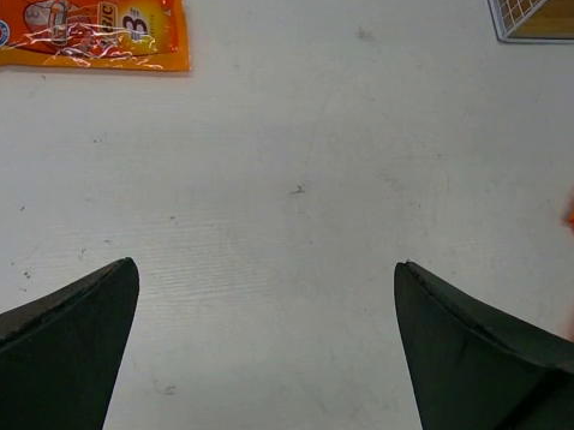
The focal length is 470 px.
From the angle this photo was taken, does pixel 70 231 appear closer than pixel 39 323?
No

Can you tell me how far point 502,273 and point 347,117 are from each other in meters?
0.195

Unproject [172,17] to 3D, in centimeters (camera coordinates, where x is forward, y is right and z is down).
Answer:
(39.5, -9.7, -16.6)

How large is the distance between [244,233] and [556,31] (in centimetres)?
38.3

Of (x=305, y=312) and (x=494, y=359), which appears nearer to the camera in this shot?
(x=494, y=359)

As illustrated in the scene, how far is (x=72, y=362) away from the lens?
4.08 inches

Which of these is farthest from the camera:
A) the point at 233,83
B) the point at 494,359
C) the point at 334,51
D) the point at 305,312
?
the point at 334,51

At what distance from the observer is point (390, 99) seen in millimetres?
438

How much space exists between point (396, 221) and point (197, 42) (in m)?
0.235

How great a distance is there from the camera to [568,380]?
0.198 ft

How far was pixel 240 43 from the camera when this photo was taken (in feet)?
1.385

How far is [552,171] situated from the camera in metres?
0.453

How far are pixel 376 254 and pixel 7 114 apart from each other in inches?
12.54

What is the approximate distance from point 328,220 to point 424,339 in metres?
0.280

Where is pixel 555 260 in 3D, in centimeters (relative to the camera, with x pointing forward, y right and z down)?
(43.1, 24.6, 4.1)

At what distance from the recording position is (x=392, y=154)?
1.393 ft

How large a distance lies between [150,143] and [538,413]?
1.185ft

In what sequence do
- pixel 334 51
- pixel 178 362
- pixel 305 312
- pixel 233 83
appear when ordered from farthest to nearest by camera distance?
pixel 334 51 → pixel 233 83 → pixel 305 312 → pixel 178 362

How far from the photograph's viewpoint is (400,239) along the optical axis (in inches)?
16.01

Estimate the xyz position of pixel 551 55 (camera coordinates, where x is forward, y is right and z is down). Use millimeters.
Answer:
(487, 275, -165)

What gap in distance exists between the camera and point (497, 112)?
458 millimetres

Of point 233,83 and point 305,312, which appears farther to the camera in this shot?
point 233,83

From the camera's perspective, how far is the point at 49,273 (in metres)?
0.348
